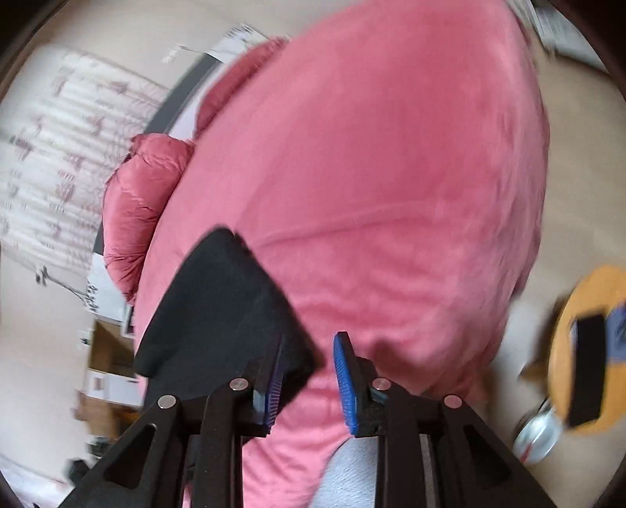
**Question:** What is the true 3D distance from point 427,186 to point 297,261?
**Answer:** 5.2 inches

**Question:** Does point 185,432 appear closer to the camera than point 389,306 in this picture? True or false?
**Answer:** true

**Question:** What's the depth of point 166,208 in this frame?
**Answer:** 37.6 inches

